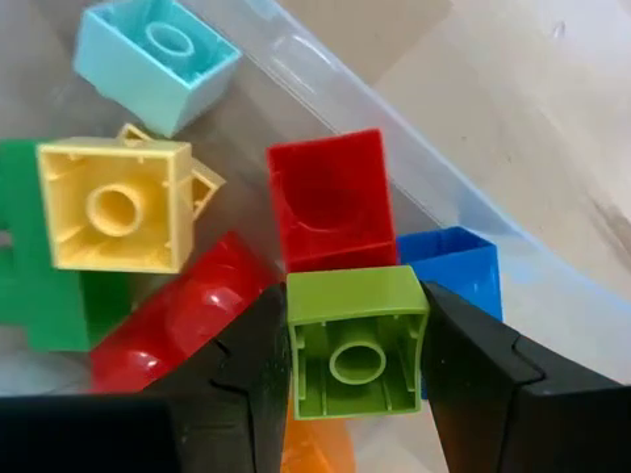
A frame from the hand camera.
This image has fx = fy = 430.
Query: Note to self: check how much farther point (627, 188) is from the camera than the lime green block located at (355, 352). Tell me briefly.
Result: 6.5 cm behind.
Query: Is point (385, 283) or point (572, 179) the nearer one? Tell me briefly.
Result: point (385, 283)
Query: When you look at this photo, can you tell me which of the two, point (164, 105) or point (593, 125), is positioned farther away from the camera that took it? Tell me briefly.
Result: Point (593, 125), I'd say.
